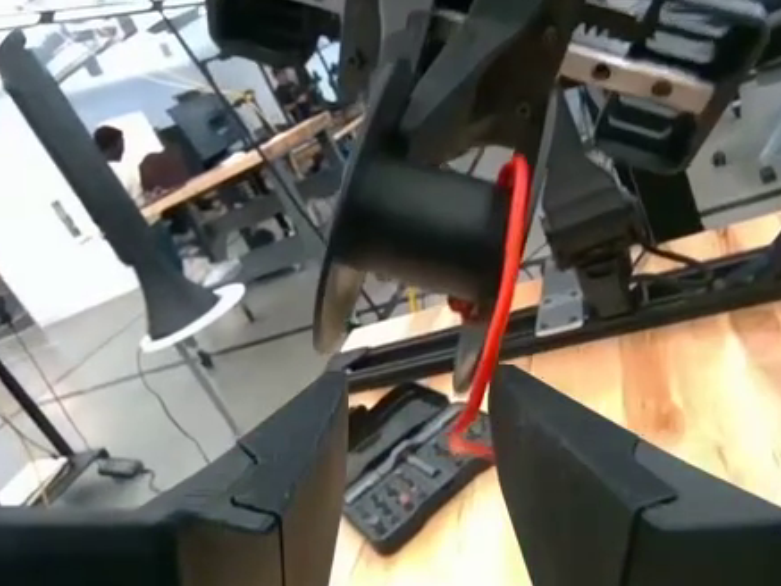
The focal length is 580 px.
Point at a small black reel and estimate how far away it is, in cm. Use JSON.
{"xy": [419, 224], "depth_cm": 14.4}
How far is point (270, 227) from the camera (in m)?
3.828
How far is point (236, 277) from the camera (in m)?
3.414
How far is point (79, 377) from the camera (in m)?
4.331
